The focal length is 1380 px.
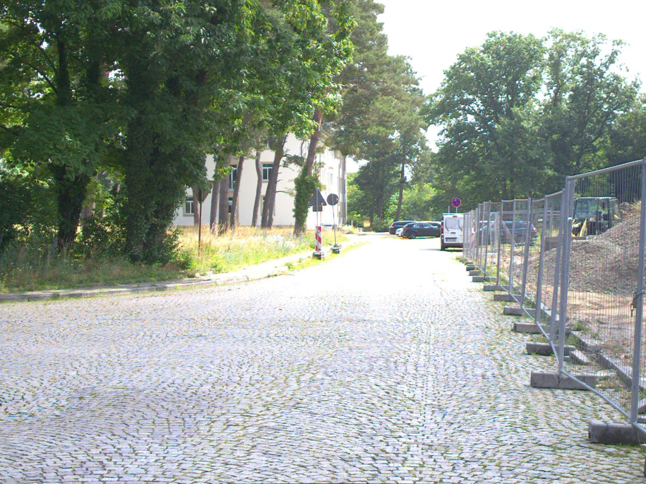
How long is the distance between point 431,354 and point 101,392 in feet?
16.4

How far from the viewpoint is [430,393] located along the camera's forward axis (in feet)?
40.0

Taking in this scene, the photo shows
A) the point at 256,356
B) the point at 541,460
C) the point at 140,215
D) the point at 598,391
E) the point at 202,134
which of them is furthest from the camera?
the point at 140,215

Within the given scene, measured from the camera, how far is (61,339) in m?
17.5

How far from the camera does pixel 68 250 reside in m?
34.3

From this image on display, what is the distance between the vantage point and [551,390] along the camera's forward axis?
12.7m

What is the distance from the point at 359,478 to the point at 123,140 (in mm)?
32809

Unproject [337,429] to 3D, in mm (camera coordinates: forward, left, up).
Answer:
(10164, -104, -1372)

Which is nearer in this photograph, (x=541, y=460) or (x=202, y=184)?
(x=541, y=460)

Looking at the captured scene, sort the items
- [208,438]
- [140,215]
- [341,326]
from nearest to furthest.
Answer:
1. [208,438]
2. [341,326]
3. [140,215]

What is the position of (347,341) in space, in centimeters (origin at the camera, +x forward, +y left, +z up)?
(1717, -30, -122)

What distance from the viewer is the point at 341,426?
33.6 ft

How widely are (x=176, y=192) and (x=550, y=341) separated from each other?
21.5 meters

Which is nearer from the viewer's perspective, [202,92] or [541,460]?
[541,460]

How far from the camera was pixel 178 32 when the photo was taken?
30537 mm

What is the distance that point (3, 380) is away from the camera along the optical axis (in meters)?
13.0

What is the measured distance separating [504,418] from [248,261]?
34.2 meters

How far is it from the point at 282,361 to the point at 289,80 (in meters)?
25.5

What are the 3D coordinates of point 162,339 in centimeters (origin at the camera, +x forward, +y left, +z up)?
(1761, 204, -123)

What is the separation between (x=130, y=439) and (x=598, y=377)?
17.2 ft

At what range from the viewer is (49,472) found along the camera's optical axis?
319 inches

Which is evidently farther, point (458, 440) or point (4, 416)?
point (4, 416)

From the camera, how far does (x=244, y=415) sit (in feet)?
34.8
